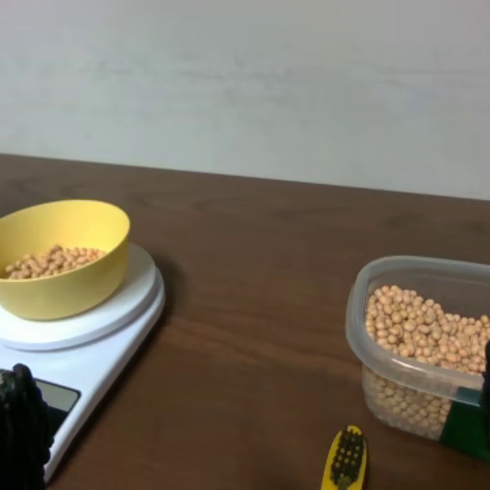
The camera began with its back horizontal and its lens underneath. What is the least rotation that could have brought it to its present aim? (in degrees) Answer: 59
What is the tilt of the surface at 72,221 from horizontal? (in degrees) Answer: 69
